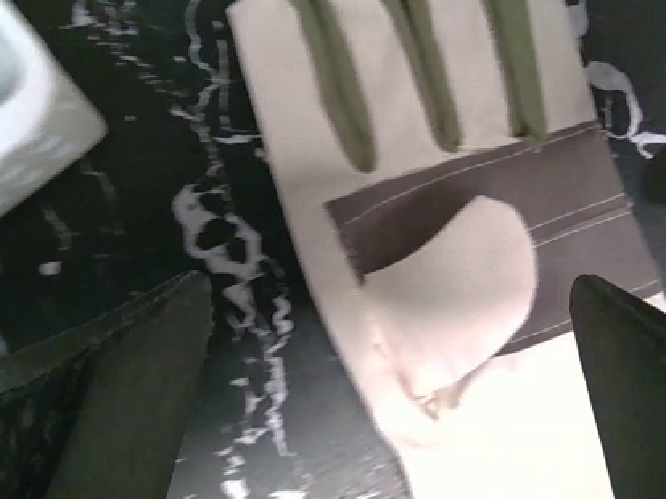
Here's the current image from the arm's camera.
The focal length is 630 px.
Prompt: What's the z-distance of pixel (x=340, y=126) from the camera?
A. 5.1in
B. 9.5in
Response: B

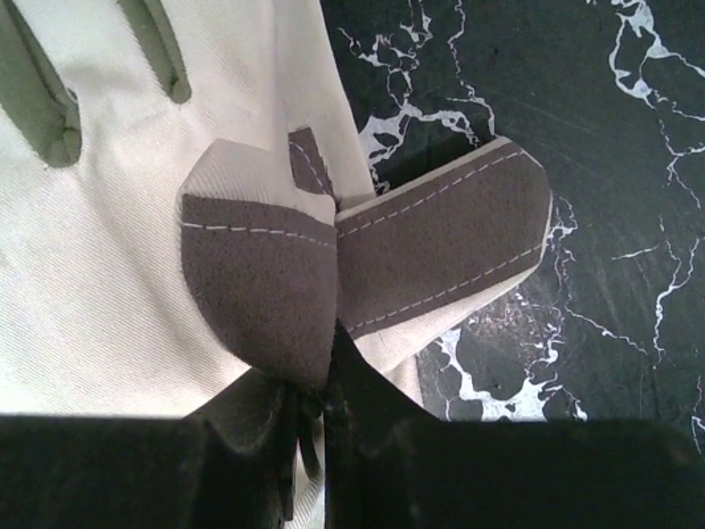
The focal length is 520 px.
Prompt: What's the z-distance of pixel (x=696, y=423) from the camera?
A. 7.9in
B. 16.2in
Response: A

